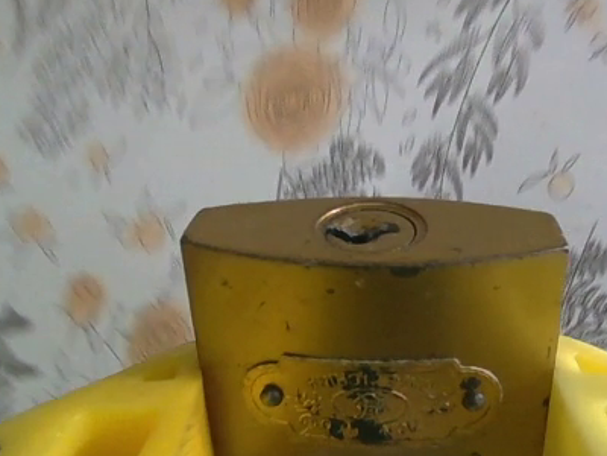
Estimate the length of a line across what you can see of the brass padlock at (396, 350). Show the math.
True size ~ 4.6 cm
Opposite edges: (198, 350), (556, 350)
Apparent size = 556 - 198 = 358 px
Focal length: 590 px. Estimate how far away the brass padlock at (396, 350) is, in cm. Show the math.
Depth = focal length * true size / apparent size = 590 * 4.6 / 358 = 7.6 cm
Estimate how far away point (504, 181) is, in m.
0.203
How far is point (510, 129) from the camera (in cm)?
20.6
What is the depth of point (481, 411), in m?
0.073
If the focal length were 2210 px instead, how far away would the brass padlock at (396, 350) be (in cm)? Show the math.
Depth = focal length * true size / apparent size = 2210 * 4.6 / 358 = 28.4 cm
